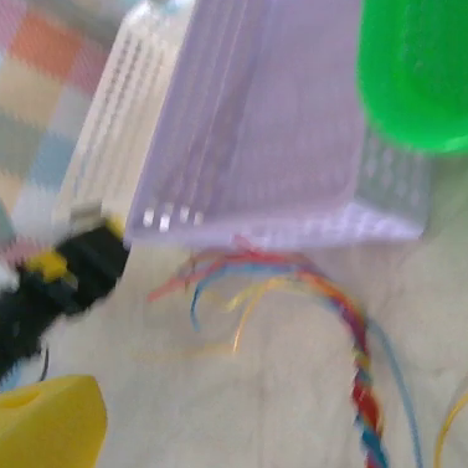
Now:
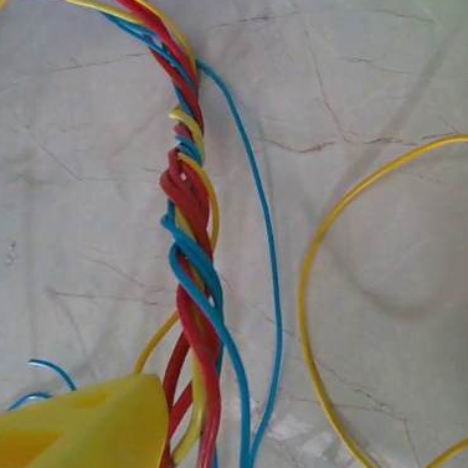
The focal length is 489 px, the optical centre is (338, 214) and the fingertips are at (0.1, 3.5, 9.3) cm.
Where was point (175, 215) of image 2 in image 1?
[362, 415]
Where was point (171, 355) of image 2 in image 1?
out of view
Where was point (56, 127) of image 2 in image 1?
[278, 359]
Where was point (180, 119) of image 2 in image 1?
[356, 355]
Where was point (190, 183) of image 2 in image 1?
[367, 395]
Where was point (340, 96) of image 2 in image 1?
[449, 338]
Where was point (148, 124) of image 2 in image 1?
[335, 358]
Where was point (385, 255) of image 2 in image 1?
out of view
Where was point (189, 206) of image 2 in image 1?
[368, 414]
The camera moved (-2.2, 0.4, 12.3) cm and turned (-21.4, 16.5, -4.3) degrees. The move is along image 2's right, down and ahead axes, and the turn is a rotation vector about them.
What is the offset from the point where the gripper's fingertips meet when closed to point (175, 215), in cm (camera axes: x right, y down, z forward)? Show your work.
Same point in image 1: (362, 415)
Lens distortion: small
Without the rotation = (362, 415) rotated by (21.4, -16.5, 4.3) degrees = (213, 220)
Disparity in x = 213 - 175 = 38 px
Pixels from centre = 213 - 338 = -125 px
Depth = (focal length * move right - pixels from centre * move ahead) / disparity = (489 * (-2.2) - (-125) * 12.3) / 38 = (-1075.8 - (-1537.5)) / 38 = 461.7 / 38 = 12.2 cm
Right of the camera = (x - centre x) * depth / focal length = (175 - 338) * 12.2 / 489 = -4.1 cm
Down from the camera = (y - centre y) * depth / focal length = (215 - 214) * 12.2 / 489 = 0.0 cm
Offset = (right, down, depth) - fingertips = (-4.1, 0.0, 12.2) - (0.1, 3.5, 9.3) = (-4.2, -3.5, 2.9) cm
Is that point where the fingertips would close? no
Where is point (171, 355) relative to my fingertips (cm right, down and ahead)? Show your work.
Same point in image 1: out of view, so can't triangulate
Depth ≈ 11.2 cm
Right of the camera = (x - centre x) * depth / focal length = (171 - 338) * 11.2 / 489 = -3.8 cm
Down from the camera = (y - centre y) * depth / focal length = (355 - 214) * 11.2 / 489 = 3.2 cm
Offset = (right, down, depth) - fingertips = (-3.8, 3.2, 11.2) - (0.1, 3.5, 9.3) = (-3.9, -0.3, 1.9) cm
Is that point where the fingertips would close? no
